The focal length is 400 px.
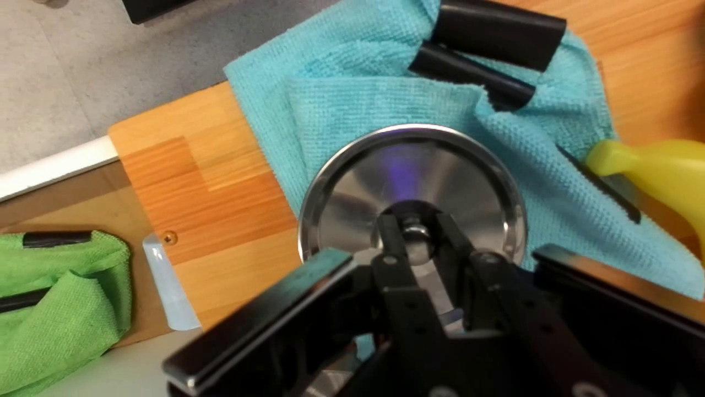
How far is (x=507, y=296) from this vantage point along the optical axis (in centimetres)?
10.0

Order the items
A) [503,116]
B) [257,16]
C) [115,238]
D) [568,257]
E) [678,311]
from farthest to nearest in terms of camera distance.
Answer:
[257,16] > [115,238] > [503,116] > [568,257] > [678,311]

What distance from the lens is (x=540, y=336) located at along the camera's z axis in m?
0.085

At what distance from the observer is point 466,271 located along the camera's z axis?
13.4 centimetres

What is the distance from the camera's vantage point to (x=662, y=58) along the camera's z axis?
0.561ft

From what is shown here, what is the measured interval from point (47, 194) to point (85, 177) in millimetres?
34

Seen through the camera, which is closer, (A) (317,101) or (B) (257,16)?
(A) (317,101)

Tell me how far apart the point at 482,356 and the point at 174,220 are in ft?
0.557

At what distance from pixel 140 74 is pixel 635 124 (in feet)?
2.574

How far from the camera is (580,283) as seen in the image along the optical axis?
11.3 cm

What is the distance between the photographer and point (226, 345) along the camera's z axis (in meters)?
0.087

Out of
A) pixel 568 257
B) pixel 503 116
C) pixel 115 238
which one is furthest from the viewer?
pixel 115 238

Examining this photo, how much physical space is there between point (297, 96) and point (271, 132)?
0.024 m

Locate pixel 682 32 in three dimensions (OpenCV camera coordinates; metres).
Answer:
(0.136, -0.069, 0.168)

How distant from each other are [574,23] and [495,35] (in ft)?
0.125

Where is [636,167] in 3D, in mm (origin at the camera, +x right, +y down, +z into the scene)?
(117, -13, 166)

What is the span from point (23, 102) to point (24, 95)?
16 millimetres

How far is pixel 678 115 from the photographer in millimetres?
176

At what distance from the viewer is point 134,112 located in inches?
29.89

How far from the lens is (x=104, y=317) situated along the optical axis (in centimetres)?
30.2

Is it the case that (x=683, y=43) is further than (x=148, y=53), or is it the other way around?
(x=148, y=53)

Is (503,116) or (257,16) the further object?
(257,16)

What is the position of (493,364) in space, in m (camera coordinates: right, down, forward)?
(0.030, 0.035, 0.086)
